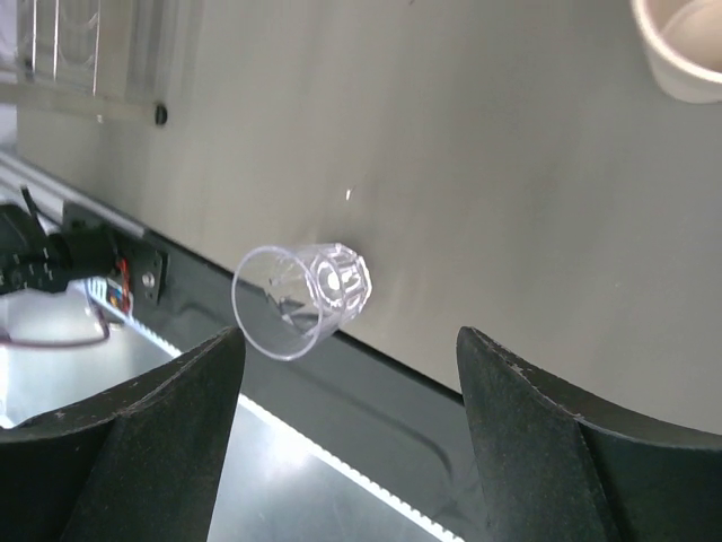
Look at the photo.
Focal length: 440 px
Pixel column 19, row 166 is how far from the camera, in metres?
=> It's about 0.630 m away.
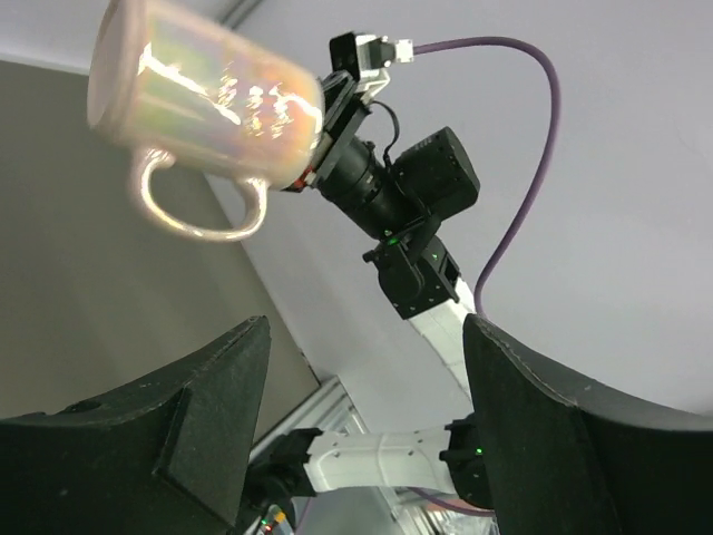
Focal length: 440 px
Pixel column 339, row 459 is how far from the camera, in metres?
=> It's about 0.555 m away.
